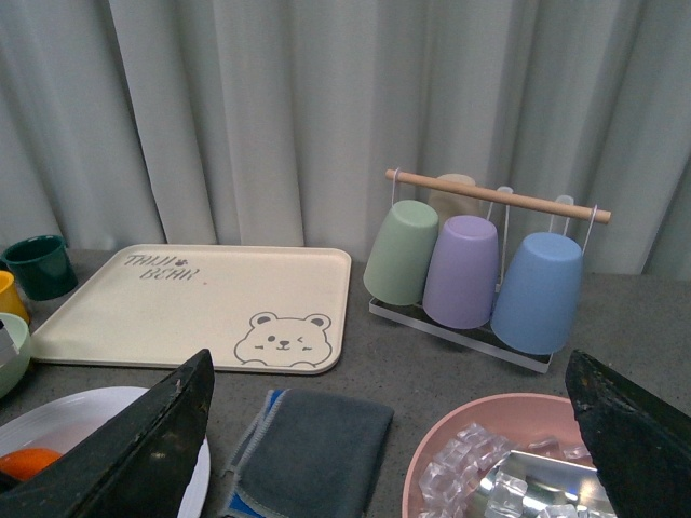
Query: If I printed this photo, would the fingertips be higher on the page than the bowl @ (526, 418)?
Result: yes
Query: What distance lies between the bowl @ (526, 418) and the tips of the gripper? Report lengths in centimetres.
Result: approx. 27.6 centimeters
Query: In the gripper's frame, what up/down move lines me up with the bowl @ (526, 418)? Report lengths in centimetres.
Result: down 19.5 centimeters
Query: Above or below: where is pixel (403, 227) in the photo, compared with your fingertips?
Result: above
